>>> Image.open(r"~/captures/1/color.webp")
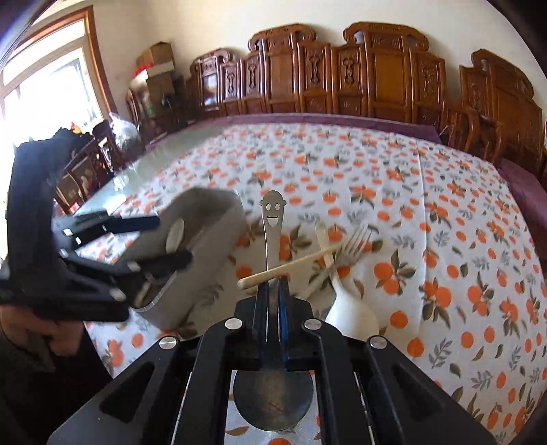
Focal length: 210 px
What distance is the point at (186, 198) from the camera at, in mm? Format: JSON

{"result_mm": 334}

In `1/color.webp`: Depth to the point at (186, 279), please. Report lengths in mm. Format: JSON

{"result_mm": 216}

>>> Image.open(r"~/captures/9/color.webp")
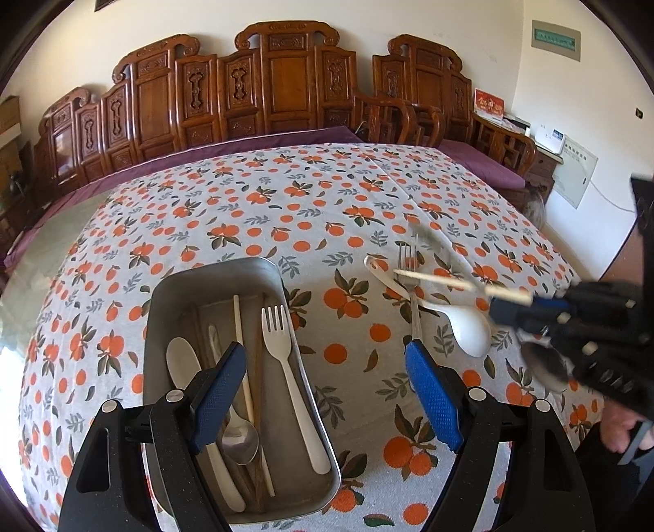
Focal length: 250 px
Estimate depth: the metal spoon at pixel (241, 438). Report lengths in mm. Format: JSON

{"result_mm": 143}

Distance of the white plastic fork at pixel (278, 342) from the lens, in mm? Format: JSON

{"result_mm": 218}

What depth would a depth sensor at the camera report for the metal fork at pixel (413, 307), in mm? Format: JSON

{"result_mm": 249}

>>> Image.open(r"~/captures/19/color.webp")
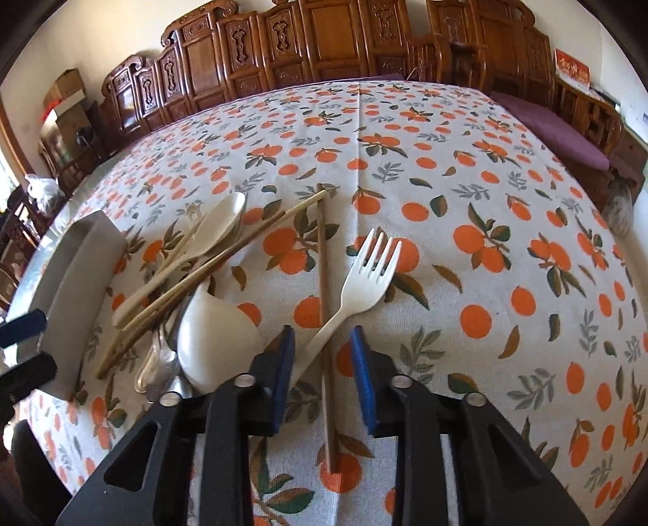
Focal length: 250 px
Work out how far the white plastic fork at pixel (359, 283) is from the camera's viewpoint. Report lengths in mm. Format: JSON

{"result_mm": 148}

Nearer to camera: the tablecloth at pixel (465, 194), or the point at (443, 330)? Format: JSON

{"result": "point at (443, 330)"}

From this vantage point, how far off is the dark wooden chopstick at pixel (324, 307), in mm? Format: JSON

{"result_mm": 144}

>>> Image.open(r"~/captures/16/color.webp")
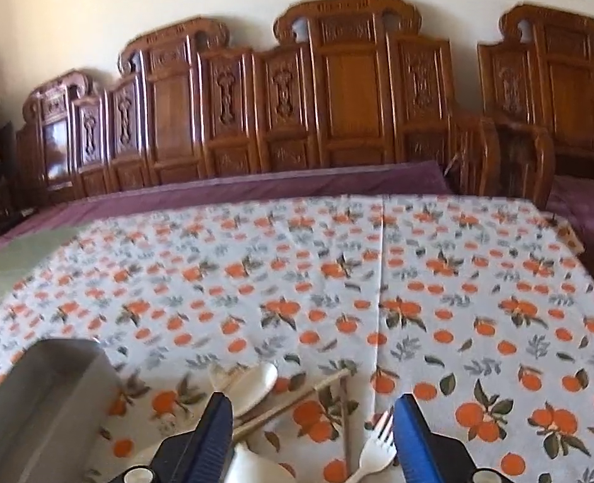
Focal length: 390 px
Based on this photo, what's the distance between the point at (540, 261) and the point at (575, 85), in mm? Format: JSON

{"result_mm": 1082}

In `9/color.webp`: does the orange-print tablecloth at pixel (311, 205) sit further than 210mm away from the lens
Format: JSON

{"result": true}

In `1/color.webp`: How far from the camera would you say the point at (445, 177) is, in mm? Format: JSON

{"result_mm": 332}

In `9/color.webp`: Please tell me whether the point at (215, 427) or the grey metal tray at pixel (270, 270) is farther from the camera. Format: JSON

{"result": "grey metal tray at pixel (270, 270)"}

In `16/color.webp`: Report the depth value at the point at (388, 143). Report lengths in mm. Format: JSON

{"result_mm": 1306}

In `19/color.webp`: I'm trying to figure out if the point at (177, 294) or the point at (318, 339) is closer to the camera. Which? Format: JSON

{"result": "point at (318, 339)"}

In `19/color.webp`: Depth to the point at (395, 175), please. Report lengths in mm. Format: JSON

{"result_mm": 207}

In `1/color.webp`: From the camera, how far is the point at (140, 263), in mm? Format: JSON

{"result_mm": 117}

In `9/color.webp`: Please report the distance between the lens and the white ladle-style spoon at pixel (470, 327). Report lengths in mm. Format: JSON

{"result_mm": 217}

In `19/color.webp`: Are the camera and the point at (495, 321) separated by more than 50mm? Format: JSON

{"result": true}

